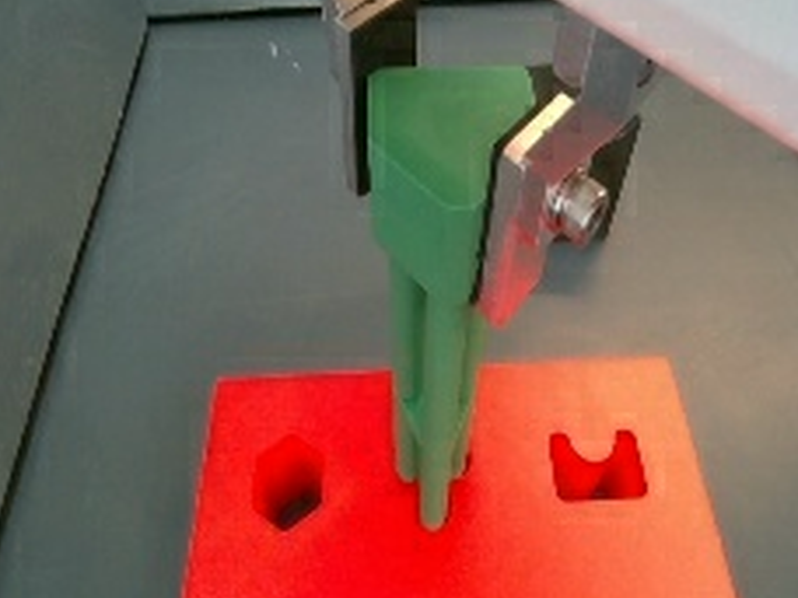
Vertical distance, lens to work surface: 11.0 in
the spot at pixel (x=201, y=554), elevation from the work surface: 2.0 in
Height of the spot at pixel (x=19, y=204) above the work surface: 1.7 in
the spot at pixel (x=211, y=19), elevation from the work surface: 0.0 in
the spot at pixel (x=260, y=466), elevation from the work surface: 1.8 in
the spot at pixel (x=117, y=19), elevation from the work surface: 1.1 in
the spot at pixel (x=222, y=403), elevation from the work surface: 1.9 in
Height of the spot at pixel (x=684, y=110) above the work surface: 0.0 in
